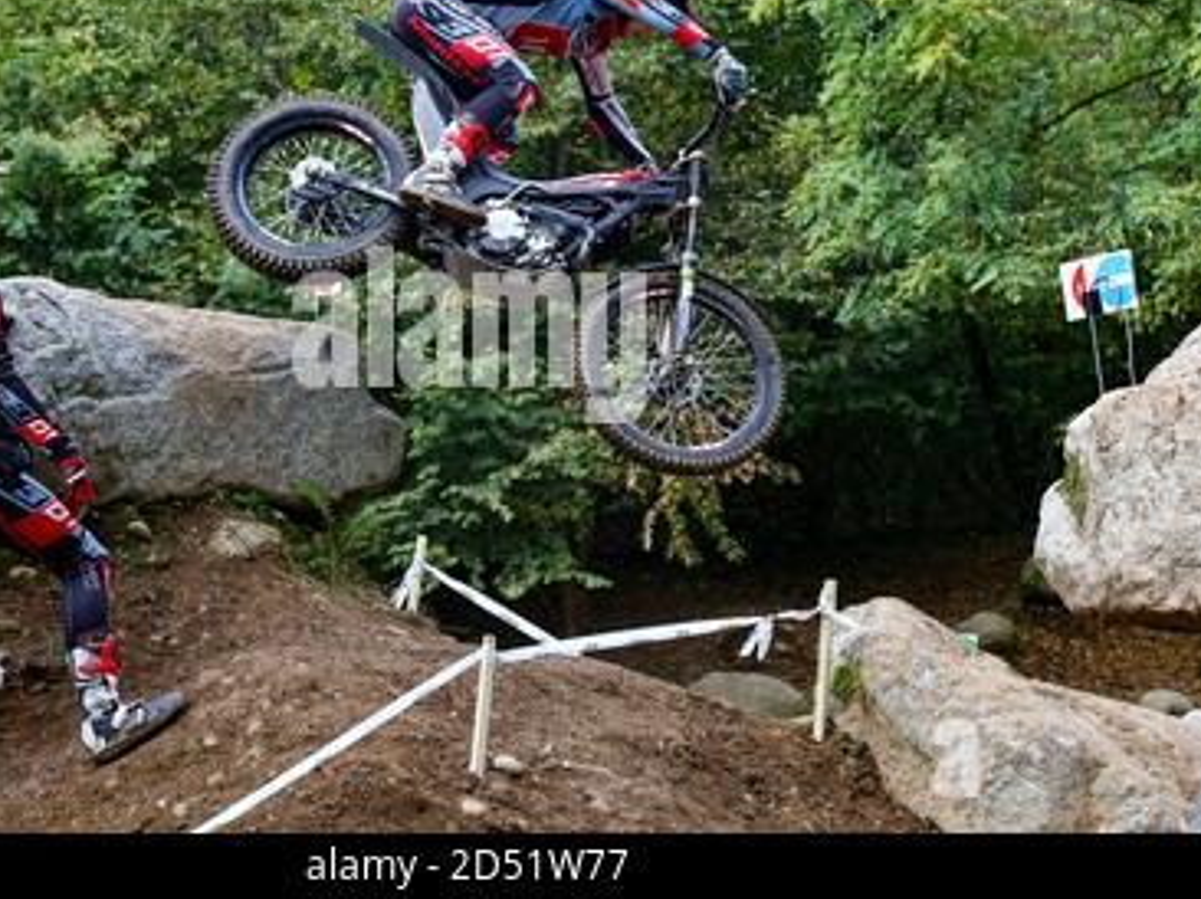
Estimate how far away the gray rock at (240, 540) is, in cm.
855.5
